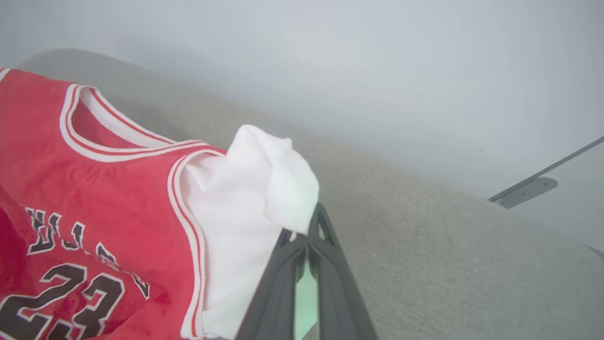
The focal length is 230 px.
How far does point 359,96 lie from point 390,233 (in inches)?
9.36

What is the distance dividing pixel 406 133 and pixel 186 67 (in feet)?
1.583

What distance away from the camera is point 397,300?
241mm

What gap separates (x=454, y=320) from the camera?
23.4 centimetres

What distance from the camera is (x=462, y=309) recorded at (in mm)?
240

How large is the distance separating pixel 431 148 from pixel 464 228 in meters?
0.189

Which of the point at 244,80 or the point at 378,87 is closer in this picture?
the point at 378,87

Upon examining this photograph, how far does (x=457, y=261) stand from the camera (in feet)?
0.872

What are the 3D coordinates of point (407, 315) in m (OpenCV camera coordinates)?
(0.107, 0.149, 0.234)

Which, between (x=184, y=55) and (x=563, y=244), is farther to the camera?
(x=184, y=55)

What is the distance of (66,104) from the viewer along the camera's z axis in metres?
0.252

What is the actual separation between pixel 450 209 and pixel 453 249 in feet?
0.173

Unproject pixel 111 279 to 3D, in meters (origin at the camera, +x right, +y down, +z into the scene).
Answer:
(-0.186, 0.107, 0.220)

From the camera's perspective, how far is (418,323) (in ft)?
0.758

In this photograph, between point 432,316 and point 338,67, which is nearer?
point 432,316

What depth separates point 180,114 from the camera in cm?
36.1

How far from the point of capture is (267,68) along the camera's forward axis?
0.426 m
